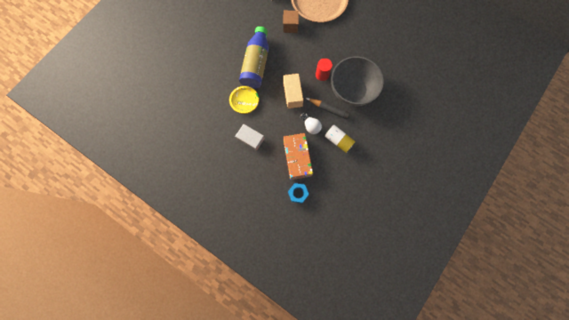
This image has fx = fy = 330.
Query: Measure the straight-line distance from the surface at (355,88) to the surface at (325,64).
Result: 3.7 inches
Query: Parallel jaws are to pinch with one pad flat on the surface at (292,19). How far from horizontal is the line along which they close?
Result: 88°
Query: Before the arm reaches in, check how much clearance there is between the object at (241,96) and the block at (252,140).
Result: 1.2 inches
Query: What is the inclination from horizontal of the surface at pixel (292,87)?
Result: 0°
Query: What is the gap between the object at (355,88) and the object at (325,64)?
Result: 0.3 inches
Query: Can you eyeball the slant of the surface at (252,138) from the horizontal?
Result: 1°
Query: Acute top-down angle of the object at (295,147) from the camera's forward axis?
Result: 10°
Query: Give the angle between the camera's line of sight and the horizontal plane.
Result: 76°
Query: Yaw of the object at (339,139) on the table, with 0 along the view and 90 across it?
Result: 50°
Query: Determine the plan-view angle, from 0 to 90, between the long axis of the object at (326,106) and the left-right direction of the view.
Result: 25°
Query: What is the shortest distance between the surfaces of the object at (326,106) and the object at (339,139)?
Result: 1.2 inches
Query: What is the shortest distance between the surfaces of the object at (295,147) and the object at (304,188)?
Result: 0.5 inches
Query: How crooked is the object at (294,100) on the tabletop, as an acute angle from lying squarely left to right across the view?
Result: 82°
